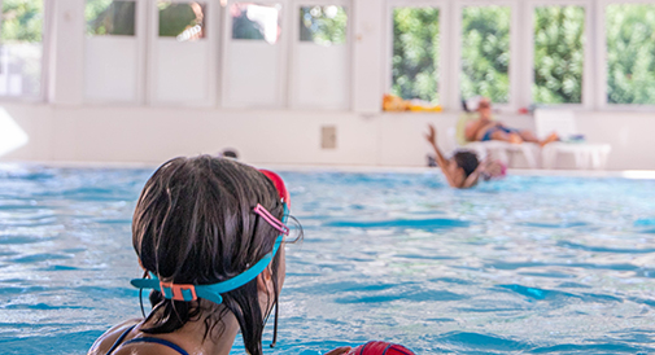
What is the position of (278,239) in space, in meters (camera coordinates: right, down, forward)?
(-0.10, 0.13, 1.76)

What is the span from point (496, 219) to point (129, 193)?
13.1 ft

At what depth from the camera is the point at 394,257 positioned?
552 cm

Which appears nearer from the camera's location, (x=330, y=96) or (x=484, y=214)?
(x=484, y=214)

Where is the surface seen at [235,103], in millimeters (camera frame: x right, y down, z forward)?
(-1595, -1291, 14718)

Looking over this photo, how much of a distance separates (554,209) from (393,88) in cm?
708

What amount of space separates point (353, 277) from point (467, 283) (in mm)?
619

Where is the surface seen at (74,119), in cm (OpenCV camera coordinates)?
(-415, -95, 1385)

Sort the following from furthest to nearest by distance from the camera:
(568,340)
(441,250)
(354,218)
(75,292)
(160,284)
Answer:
1. (354,218)
2. (441,250)
3. (75,292)
4. (568,340)
5. (160,284)

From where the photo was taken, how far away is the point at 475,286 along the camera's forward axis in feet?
14.8

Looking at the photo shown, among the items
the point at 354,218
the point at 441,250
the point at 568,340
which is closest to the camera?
the point at 568,340

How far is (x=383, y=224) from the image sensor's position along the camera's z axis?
7161 mm

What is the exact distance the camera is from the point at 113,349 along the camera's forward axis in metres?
1.84

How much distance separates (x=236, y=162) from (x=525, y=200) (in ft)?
25.6

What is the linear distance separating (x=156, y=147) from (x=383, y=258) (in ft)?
30.8

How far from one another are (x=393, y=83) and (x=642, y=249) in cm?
953

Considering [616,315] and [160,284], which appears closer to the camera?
[160,284]

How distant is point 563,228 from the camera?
7.00 m

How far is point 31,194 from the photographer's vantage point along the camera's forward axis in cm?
863

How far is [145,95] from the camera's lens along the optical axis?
570 inches

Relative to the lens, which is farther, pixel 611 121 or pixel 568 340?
pixel 611 121

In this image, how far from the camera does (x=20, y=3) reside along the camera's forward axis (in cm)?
1372

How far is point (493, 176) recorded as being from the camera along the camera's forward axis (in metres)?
11.1
